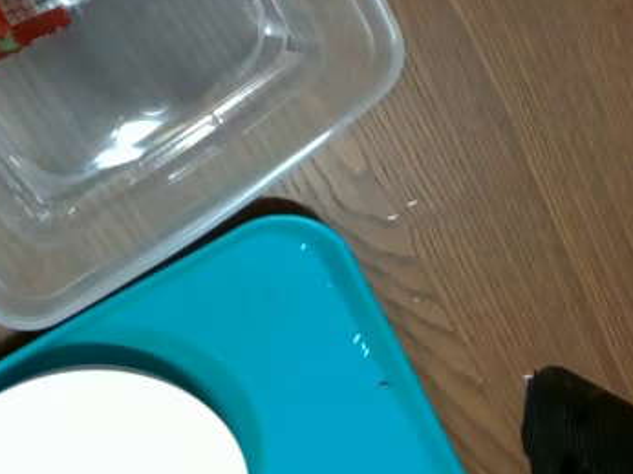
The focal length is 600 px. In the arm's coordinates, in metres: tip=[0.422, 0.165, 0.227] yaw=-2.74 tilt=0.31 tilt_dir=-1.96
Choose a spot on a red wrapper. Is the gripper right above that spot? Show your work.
Red wrapper: pixel (4, 0)
Spot straight below the gripper: (146, 140)
Error right in the image ≈ -0.062 m
Error up in the image ≈ 0.069 m
Image right, in the arm's axes = (cos(yaw), sin(yaw)) = (cos(-2.74), sin(-2.74)) = (-0.920, -0.391)
Image up, in the arm's axes = (-sin(yaw), cos(yaw)) = (0.391, -0.920)
Move = error right × image right + error up × image up = -0.062 × (-0.920, -0.391) + 0.069 × (0.391, -0.920) = (0.084, -0.039) m
New position = tip + move = (0.422, 0.165) + (0.084, -0.039) = (0.506, 0.126) m
Distance to move = √(0.084² + (-0.039)²) = 0.093 m
Lined up (within 0.02 m)? 0.093 ≥ 0.02, so no
